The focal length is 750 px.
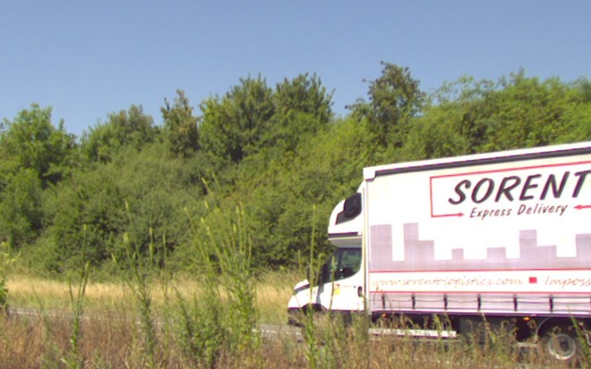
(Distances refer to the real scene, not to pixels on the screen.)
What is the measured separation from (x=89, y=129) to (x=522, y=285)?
45610mm

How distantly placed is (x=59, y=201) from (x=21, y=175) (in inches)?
227

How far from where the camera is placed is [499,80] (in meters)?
35.8

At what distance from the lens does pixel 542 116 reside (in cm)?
2846

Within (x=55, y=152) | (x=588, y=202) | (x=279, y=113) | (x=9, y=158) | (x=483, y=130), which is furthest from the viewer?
(x=9, y=158)

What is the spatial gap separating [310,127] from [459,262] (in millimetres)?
21789

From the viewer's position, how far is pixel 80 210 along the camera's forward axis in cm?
3607

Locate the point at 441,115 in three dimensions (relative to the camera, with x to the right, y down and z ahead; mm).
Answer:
(5175, -2384, 28309)

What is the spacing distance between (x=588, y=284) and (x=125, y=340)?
9951 mm

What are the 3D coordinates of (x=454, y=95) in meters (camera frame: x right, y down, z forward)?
(6.17, -3.38, 31.12)

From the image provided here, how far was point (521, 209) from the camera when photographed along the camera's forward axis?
45.5 ft

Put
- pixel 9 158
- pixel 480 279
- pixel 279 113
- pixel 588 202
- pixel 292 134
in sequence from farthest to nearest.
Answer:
pixel 9 158
pixel 279 113
pixel 292 134
pixel 480 279
pixel 588 202

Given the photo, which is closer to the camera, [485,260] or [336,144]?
[485,260]

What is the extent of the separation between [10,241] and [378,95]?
77.0 feet

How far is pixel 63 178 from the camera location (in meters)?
42.6

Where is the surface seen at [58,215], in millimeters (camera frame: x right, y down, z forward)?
(-13322, 1653, 40823)

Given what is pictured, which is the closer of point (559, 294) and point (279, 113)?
point (559, 294)

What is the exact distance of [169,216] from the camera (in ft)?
111

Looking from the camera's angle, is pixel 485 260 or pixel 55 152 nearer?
pixel 485 260

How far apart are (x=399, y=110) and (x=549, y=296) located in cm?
1836

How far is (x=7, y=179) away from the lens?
45790 millimetres

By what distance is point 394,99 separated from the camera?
3154 cm

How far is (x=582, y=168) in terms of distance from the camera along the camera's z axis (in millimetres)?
13434
